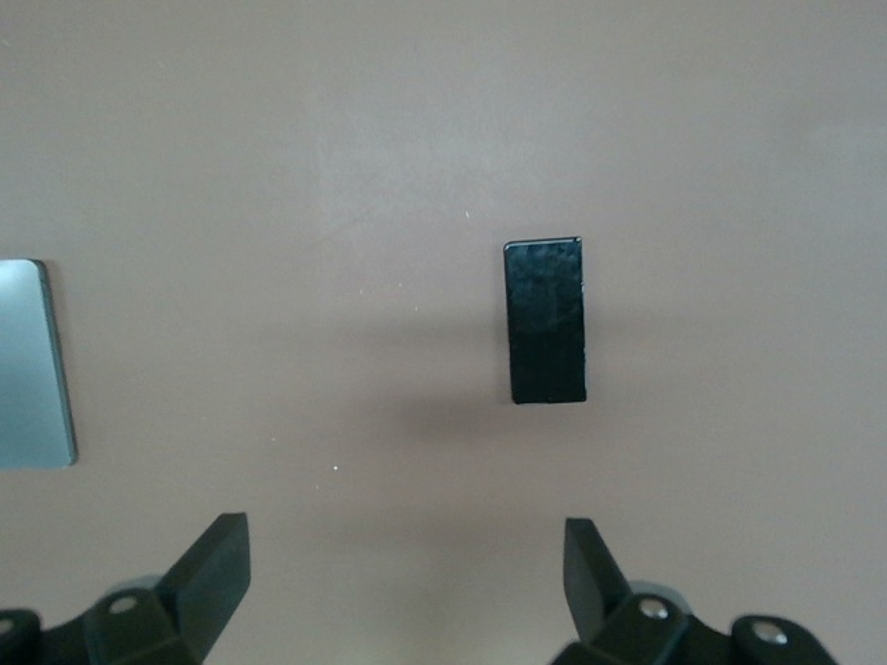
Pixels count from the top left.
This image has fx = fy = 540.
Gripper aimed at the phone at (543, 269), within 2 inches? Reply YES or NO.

NO

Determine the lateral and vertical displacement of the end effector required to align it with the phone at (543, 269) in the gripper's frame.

4.1 inches to the right and 3.2 inches up

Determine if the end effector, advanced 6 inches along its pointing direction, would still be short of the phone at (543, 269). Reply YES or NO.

YES

